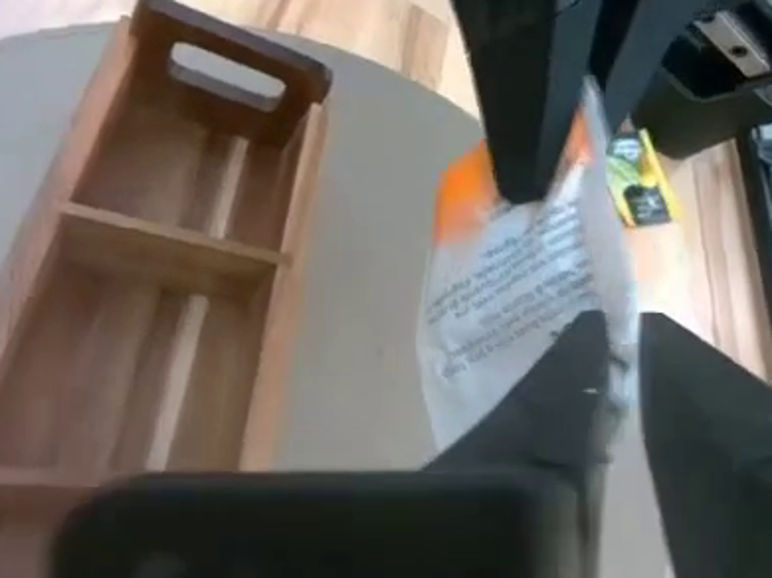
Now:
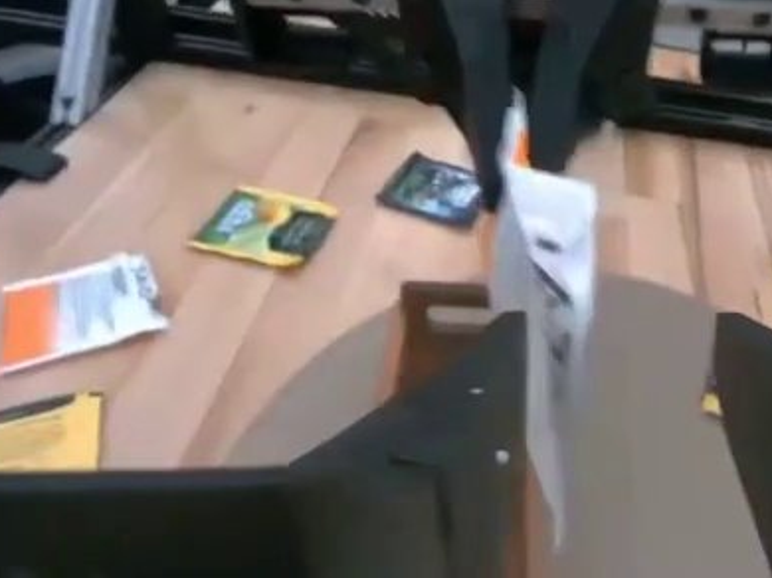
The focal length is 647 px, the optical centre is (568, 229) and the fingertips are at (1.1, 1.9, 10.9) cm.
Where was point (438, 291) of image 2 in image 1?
[197, 27]
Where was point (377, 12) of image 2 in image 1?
out of view
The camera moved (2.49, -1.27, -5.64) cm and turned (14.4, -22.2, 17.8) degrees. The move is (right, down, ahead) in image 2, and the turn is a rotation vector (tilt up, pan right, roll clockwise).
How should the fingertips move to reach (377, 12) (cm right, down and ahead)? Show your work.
Match in image 1: out of view, so can't triangulate
Depth: about 19.9 cm
Right of the camera = (x - centre x) * depth / focal length = (377 - 568) * 19.9 / 647 = -5.9 cm
Down from the camera = (y - centre y) * depth / focal length = (12 - 229) * 19.9 / 647 = -6.7 cm
From the fingertips = (right, down, depth) - fingertips = (-5.9, -6.7, 19.9) - (1.1, 1.9, 10.9) = (-7.0, -8.6, 9.0) cm
Between the fingers? no
